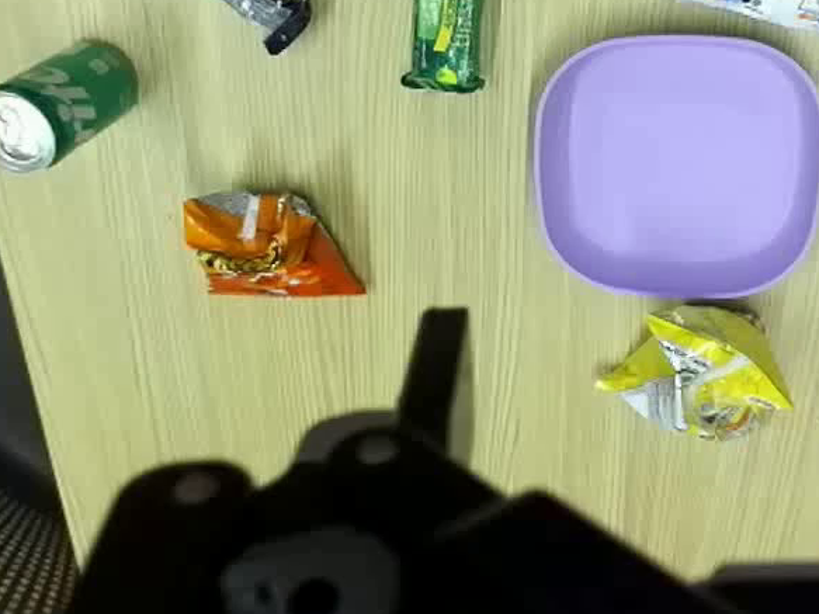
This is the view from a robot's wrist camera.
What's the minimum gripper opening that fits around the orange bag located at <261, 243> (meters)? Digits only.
0.098
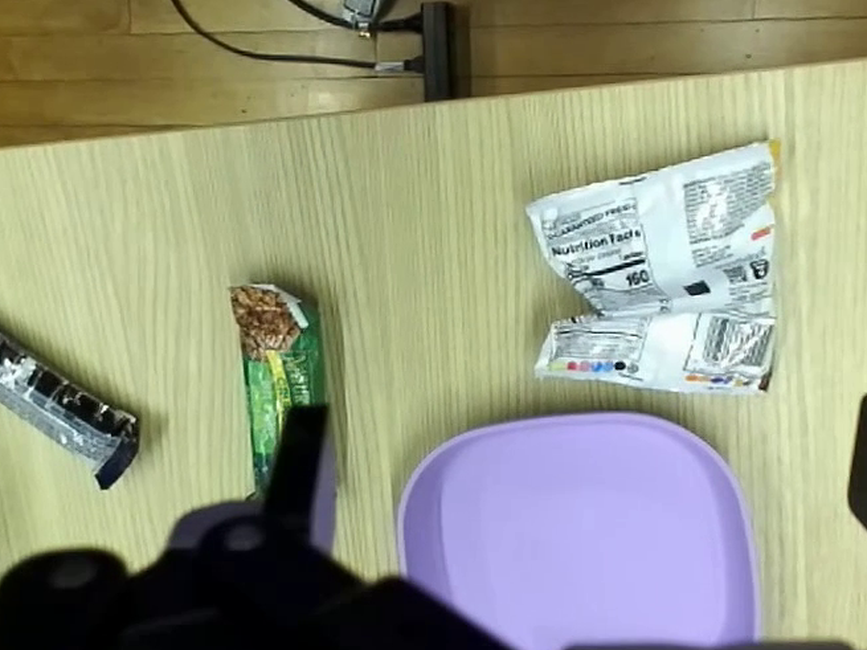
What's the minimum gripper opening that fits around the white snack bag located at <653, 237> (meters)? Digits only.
0.065
